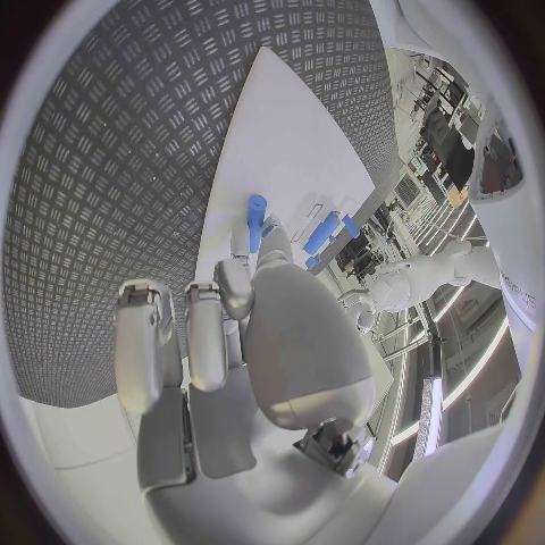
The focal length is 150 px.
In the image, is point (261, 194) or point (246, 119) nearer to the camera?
point (246, 119)

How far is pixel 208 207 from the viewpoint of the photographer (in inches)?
3.97

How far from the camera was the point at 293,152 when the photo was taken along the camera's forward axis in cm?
10.5

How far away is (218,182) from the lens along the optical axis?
8.9 cm

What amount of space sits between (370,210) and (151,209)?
0.634 m

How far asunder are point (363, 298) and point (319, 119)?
1.308 ft

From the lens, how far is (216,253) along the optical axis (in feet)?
0.458

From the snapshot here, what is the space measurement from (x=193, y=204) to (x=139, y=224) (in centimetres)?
3.8

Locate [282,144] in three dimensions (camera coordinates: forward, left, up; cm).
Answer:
(9.4, -1.1, 7.3)

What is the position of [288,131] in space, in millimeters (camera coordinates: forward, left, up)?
(88, -15, 78)

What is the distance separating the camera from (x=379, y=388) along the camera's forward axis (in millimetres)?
922

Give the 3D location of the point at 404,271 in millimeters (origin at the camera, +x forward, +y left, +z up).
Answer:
(316, -374, 0)

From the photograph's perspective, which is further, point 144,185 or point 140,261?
point 140,261

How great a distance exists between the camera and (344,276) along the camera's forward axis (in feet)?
6.321

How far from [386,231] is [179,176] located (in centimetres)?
88.2

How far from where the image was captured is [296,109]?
0.078 m

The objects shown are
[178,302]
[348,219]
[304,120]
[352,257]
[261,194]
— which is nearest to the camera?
[304,120]

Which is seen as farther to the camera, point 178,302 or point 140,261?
point 178,302

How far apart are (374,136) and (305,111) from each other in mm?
142

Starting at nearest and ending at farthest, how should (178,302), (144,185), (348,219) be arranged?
(144,185), (178,302), (348,219)

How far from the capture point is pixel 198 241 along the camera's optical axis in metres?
0.120

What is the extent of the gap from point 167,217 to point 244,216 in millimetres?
62

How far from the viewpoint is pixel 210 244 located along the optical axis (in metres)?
0.127
